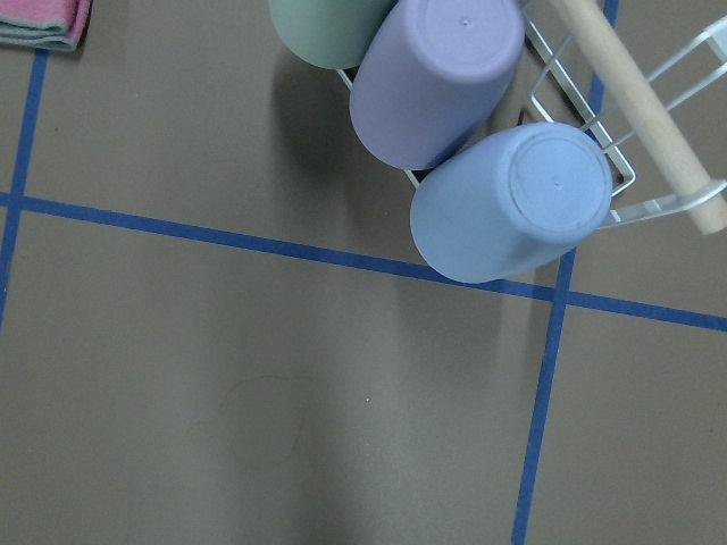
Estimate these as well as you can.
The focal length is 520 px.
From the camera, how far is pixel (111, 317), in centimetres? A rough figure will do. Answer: 38
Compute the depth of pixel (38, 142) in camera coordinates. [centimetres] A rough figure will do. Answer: 38
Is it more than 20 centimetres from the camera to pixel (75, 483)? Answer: yes
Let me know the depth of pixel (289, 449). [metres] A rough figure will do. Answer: 0.38
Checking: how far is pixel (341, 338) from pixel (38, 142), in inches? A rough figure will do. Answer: 10
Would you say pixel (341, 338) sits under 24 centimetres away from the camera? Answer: no
